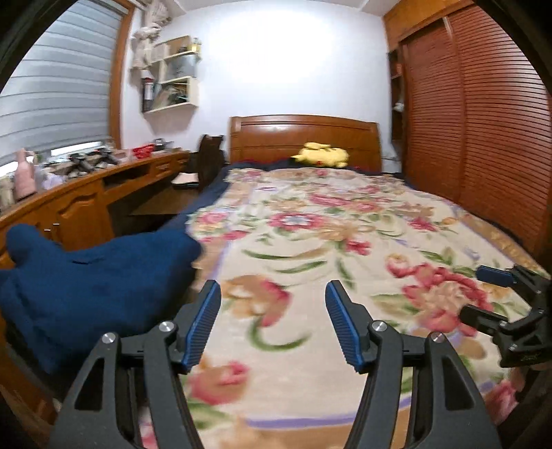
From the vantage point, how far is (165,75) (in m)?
1.421

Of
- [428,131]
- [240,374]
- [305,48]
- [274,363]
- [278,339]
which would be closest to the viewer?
[240,374]

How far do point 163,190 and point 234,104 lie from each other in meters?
1.045

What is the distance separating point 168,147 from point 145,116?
0.430m

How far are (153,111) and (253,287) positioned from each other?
202.4cm

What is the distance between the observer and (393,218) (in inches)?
30.40

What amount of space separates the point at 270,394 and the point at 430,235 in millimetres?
734

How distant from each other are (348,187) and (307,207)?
0.593 meters

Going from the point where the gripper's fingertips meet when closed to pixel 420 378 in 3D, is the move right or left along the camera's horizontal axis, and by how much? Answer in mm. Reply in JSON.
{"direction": "right", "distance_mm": 53}

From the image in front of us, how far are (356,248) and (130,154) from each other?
1.827 m

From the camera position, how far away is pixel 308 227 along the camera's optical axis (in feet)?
2.339

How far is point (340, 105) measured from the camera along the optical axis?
1753 millimetres

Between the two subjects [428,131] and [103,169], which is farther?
[428,131]

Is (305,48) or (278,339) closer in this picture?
(278,339)

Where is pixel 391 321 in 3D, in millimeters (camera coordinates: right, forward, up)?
(215, 319, -167)

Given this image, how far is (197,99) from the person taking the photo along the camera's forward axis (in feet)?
5.536

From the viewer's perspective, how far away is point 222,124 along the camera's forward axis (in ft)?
6.034

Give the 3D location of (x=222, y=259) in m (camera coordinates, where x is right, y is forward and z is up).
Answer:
(-0.131, 0.527, -0.076)

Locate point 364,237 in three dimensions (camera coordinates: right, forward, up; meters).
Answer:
(0.291, 0.643, -0.024)

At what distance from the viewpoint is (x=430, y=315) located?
31.0 centimetres

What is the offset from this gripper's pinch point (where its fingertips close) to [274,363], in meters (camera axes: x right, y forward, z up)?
(0.001, 0.131, -0.157)

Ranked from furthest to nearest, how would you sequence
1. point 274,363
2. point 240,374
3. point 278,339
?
point 278,339 > point 274,363 > point 240,374

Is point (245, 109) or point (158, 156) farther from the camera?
point (245, 109)

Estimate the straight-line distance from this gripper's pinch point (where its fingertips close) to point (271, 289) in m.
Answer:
0.307

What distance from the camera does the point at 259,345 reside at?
0.295 meters

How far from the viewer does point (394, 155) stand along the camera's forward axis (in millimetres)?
1922

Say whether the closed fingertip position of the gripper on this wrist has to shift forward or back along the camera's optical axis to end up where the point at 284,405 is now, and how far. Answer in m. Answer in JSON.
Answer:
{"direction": "forward", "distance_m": 0.060}
